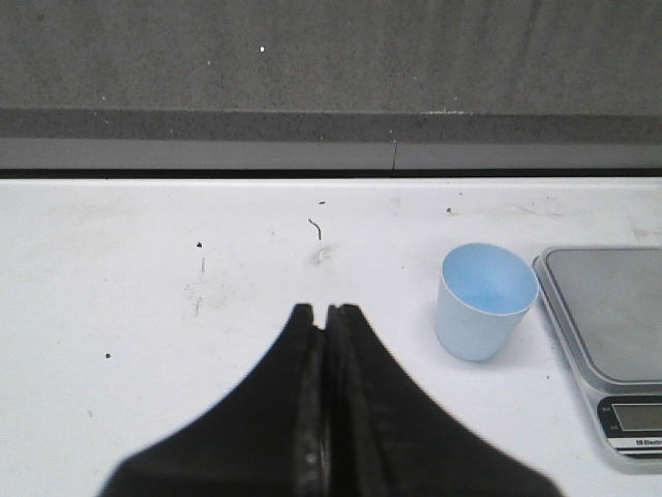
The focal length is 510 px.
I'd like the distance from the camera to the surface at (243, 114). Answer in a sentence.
The surface at (243, 114) has a depth from the camera of 55.6 cm.
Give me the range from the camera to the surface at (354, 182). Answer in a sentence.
In this image, the depth of the surface at (354, 182) is roughly 61.8 cm.
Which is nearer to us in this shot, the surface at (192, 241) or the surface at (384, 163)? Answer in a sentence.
Looking at the surface at (192, 241) and the surface at (384, 163), what sits nearer the lens is the surface at (192, 241).
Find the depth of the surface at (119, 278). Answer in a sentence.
In camera coordinates, the surface at (119, 278) has a depth of 49.9 cm.
